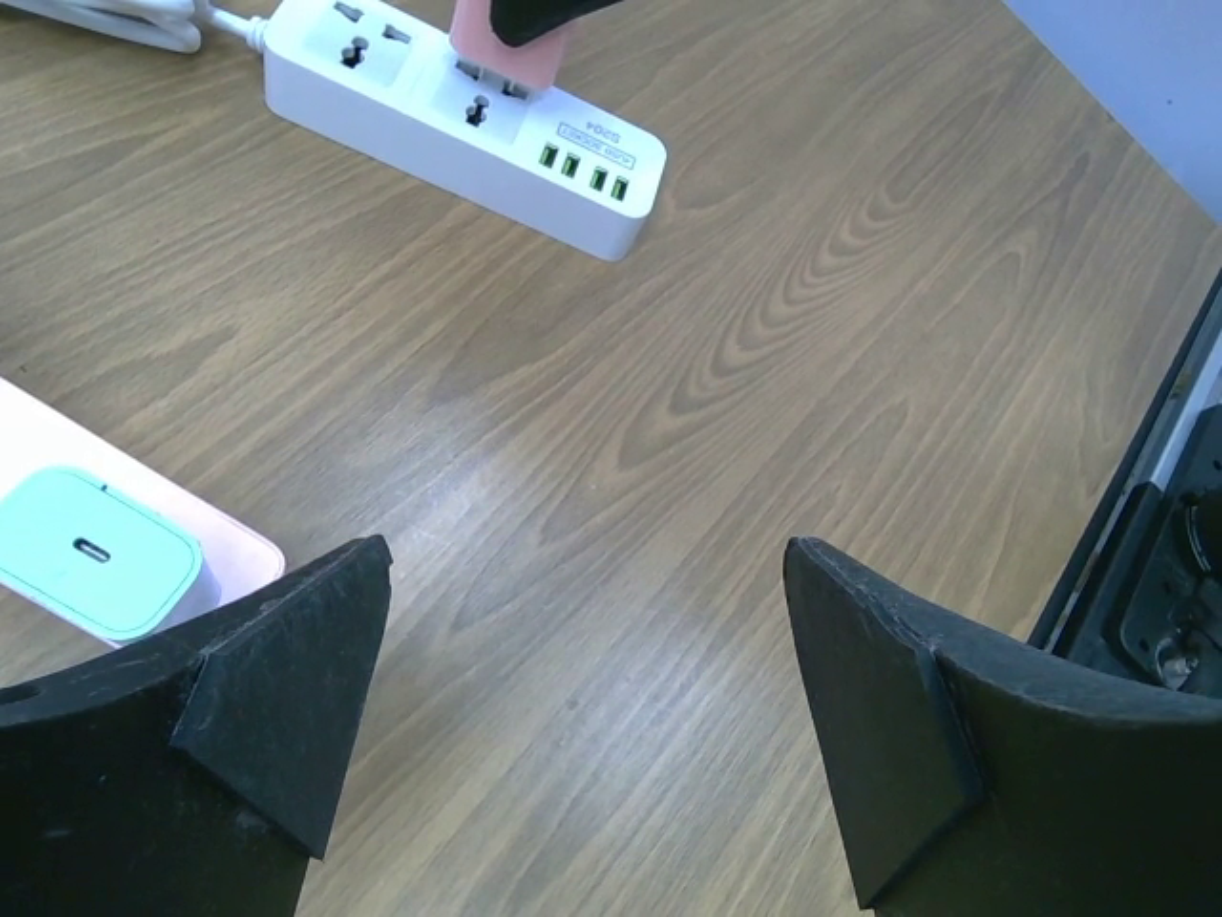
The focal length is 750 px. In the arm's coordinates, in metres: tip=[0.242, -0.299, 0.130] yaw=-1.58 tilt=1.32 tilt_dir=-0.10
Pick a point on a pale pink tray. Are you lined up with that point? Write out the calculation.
Pale pink tray: pixel (41, 438)
Where the gripper would land if lowered vertically: (485, 652)
Error right in the image ≈ -0.131 m
Error up in the image ≈ 0.045 m
Image right, in the arm's axes = (cos(yaw), sin(yaw)) = (cos(-1.58), sin(-1.58)) = (-0.009, -1.000)
Image up, in the arm's axes = (-sin(yaw), cos(yaw)) = (1.000, -0.009)
Move = error right × image right + error up × image up = -0.131 × (-0.009, -1.000) + 0.045 × (1.000, -0.009) = (0.046, 0.131) m
New position = tip + move = (0.242, -0.299) + (0.046, 0.131) = (0.288, -0.168) m
Distance to move = √(0.046² + 0.131²) = 0.139 m
Lined up (within 0.02 m)? 0.139 ≥ 0.02, so no
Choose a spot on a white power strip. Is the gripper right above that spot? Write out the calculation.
White power strip: pixel (358, 71)
Where the gripper would land if lowered vertically: (485, 652)
Error right in the image ≈ -0.069 m
Error up in the image ≈ 0.203 m
Image right, in the arm's axes = (cos(yaw), sin(yaw)) = (cos(-1.58), sin(-1.58)) = (-0.009, -1.000)
Image up, in the arm's axes = (-sin(yaw), cos(yaw)) = (1.000, -0.009)
Move = error right × image right + error up × image up = -0.069 × (-0.009, -1.000) + 0.203 × (1.000, -0.009) = (0.204, 0.067) m
New position = tip + move = (0.242, -0.299) + (0.204, 0.067) = (0.446, -0.232) m
Distance to move = √(0.204² + 0.067²) = 0.215 m
Lined up (within 0.02 m)? 0.215 ≥ 0.02, so no
